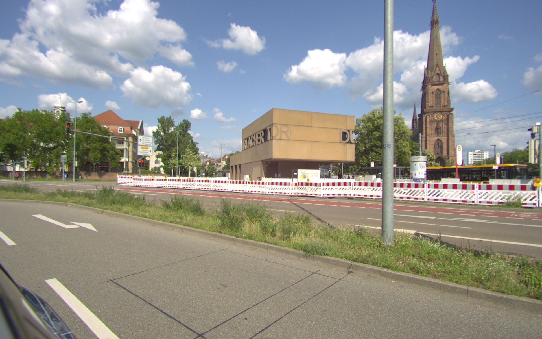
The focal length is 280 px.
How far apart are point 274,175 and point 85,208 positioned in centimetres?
2069

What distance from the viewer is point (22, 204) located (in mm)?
13688

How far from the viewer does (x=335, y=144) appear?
2859 centimetres

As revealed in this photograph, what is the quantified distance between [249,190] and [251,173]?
20.9 feet

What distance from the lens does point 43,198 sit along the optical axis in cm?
1593

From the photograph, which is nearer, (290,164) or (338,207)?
(338,207)

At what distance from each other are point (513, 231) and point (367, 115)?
7681 cm

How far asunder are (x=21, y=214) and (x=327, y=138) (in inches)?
945

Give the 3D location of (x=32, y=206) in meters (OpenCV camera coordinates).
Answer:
(-10.70, 1.66, 12.84)

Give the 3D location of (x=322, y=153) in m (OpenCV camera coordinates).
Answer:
(5.55, -1.45, 28.11)

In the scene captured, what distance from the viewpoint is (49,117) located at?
76441 mm

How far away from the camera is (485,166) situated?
31026 mm

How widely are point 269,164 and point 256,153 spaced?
3.39 m

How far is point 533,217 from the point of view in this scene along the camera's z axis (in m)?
9.95

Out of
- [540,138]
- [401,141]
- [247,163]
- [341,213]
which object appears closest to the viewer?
[341,213]

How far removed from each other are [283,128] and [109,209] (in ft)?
60.8

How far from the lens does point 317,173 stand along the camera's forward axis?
2877 centimetres

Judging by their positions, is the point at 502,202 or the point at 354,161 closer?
the point at 502,202

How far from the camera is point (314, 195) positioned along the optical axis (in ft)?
64.3

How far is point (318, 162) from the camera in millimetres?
30399

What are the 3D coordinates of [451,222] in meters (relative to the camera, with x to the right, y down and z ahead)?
(5.88, 1.67, 8.97)

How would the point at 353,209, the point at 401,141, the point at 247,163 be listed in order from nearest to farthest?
1. the point at 353,209
2. the point at 247,163
3. the point at 401,141

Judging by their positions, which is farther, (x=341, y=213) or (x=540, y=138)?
(x=540, y=138)
